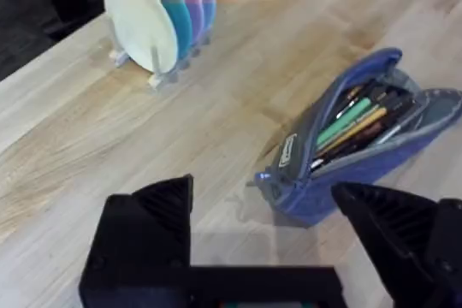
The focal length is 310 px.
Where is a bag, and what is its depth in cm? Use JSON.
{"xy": [294, 187], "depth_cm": 30.3}
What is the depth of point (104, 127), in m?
0.393
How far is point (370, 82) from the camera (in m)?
0.376
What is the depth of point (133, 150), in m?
0.383
